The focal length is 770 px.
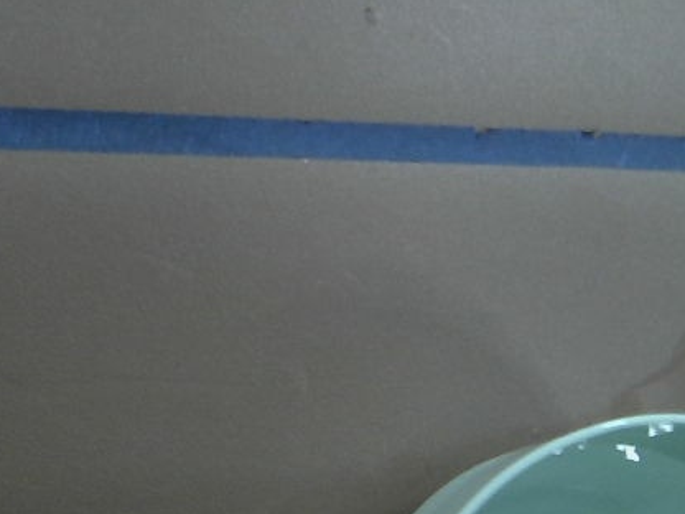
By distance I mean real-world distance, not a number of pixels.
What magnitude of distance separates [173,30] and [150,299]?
0.208 feet

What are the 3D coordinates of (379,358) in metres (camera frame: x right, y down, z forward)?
(0.009, 0.025, 0.186)

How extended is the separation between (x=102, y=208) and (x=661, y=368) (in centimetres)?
14.9

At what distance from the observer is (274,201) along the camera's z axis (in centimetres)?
18.4

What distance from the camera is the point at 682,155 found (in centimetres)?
21.5

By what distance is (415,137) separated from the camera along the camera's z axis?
0.640 feet

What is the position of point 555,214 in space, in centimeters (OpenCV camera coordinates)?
(5.5, -1.1, 20.3)

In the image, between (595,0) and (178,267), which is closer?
(178,267)

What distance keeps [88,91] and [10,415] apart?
0.246 feet

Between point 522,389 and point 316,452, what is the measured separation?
0.056 meters

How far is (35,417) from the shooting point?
0.164 meters

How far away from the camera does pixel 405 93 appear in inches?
7.70

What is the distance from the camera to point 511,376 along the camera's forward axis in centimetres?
19.5

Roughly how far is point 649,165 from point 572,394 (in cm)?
6.6

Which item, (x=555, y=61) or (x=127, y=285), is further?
(x=555, y=61)

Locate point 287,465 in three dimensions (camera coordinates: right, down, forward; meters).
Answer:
(-0.013, 0.049, 0.178)

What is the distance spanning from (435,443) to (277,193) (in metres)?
0.072

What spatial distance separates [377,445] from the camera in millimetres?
184

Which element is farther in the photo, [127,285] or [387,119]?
[387,119]

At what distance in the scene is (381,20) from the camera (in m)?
0.196

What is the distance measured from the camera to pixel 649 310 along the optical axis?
0.207m
